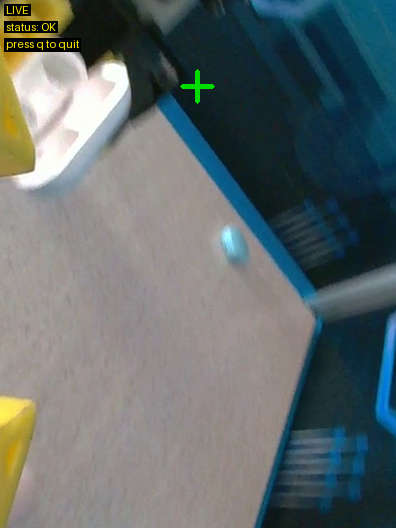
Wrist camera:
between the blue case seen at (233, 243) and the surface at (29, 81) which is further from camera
blue case seen at (233, 243)
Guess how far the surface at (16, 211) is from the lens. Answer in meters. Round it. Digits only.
0.54
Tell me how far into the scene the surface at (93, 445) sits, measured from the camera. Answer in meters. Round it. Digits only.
0.51
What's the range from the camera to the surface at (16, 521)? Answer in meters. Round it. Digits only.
0.43
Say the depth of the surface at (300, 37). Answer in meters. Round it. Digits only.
0.74
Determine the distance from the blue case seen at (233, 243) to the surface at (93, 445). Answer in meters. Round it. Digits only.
0.41
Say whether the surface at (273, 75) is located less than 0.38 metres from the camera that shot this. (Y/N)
N
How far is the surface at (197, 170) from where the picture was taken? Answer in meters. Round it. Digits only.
0.83
